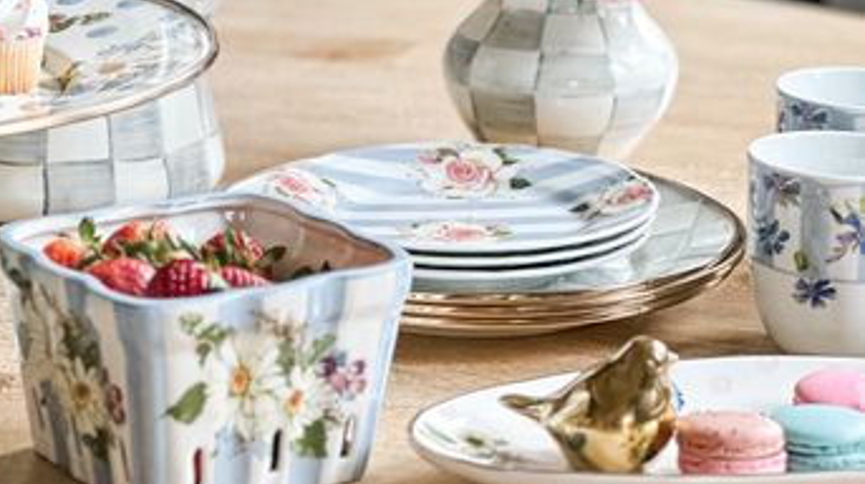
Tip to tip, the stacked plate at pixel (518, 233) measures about 23 cm.
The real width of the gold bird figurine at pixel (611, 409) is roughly 4 cm.
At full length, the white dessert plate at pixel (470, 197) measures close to 19 cm.
